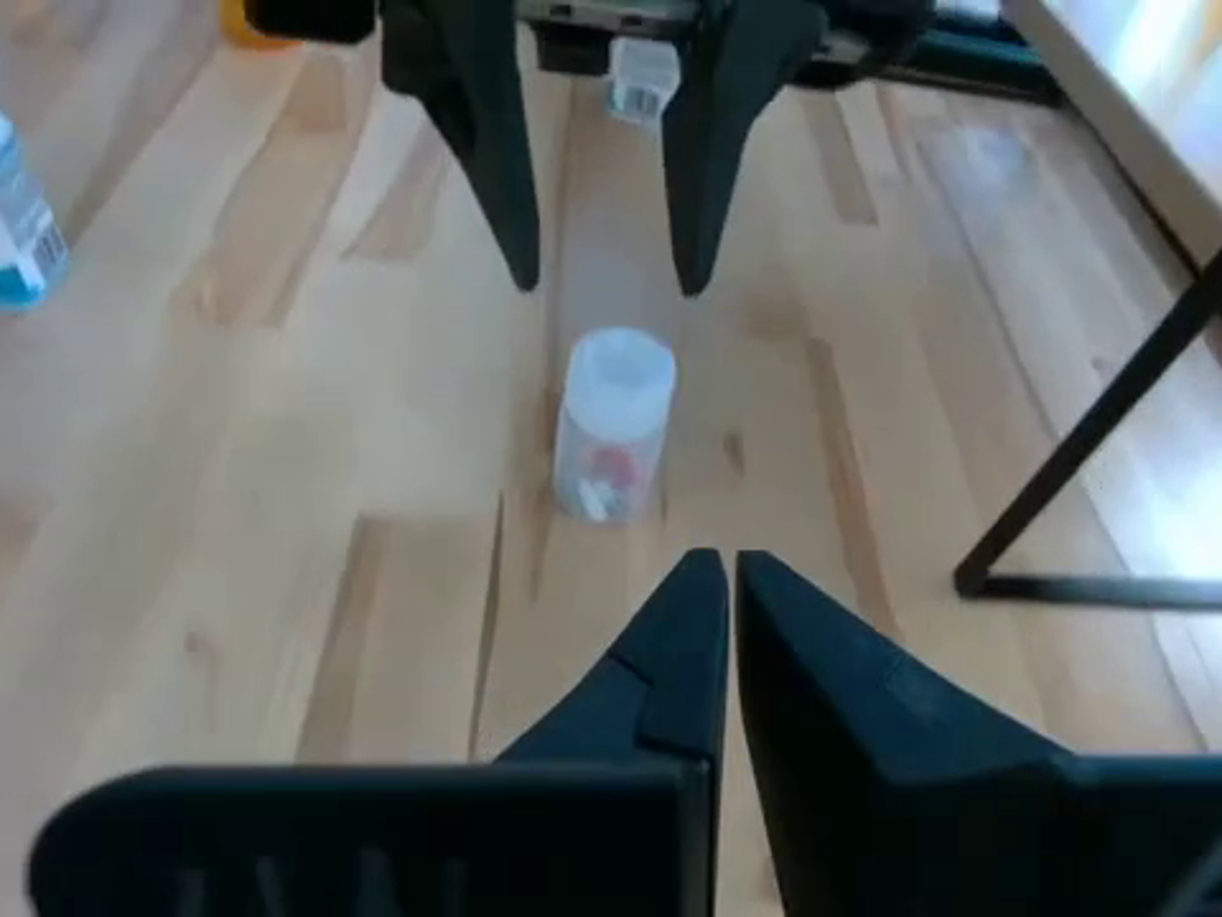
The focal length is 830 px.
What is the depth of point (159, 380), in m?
0.284
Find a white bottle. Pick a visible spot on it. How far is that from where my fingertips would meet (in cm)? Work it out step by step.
Where the fingertips would meet: pixel (746, 597), depth ~ 10.9 cm
White bottle: pixel (625, 368), depth ~ 24.3 cm
Ahead = object depth - fingertip depth = 24.3 - 10.9 = 13.4 cm
Right of the fingertips ~ -2.2 cm
Down from the fingertips ~ -4.4 cm
Straight-line distance = sqrt(ahead**2 + right**2 + down**2) = sqrt(13.4**2 + (-2.2)**2 + (-4.4)**2) = 14.3 cm
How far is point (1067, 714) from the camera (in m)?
0.262
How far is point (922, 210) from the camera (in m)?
0.449
